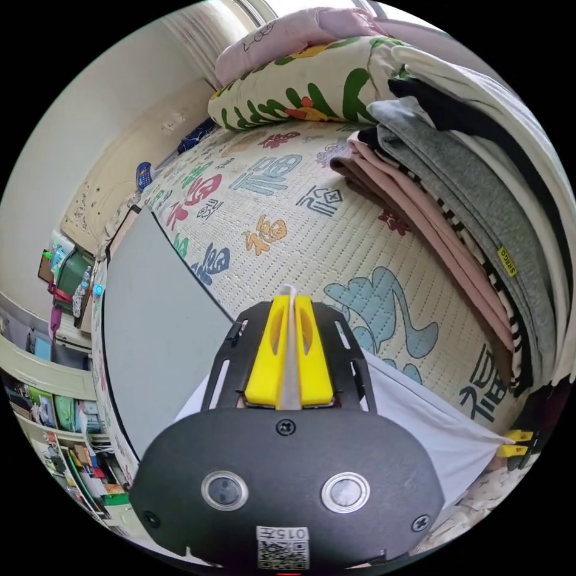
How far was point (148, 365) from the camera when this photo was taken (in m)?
0.311

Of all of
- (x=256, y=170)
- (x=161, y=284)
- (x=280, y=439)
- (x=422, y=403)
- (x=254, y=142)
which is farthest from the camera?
(x=254, y=142)

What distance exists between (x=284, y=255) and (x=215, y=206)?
32.5 cm

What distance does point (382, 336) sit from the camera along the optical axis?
205 millimetres

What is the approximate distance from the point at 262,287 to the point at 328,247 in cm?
13.1

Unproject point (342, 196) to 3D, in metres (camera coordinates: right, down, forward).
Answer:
(0.112, -0.188, 0.312)

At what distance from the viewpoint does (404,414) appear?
15.1 centimetres

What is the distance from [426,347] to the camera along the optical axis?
0.178m

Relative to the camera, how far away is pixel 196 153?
1.061m

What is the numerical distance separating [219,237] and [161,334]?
10.75 inches

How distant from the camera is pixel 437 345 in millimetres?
173

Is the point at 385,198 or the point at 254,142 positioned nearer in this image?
the point at 385,198

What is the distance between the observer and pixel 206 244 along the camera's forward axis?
394 mm

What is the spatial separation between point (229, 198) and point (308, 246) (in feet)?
1.073

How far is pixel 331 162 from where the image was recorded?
29.9cm

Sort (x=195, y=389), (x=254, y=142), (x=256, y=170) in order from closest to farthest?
1. (x=195, y=389)
2. (x=256, y=170)
3. (x=254, y=142)

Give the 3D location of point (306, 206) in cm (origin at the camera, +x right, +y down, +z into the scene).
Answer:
(3.7, -16.9, 33.1)

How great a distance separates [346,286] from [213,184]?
610 millimetres

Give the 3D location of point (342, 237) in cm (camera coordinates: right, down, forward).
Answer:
(9.4, -8.7, 27.8)

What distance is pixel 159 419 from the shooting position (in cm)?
24.4

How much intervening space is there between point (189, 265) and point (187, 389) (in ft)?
0.926

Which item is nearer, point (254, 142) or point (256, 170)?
point (256, 170)
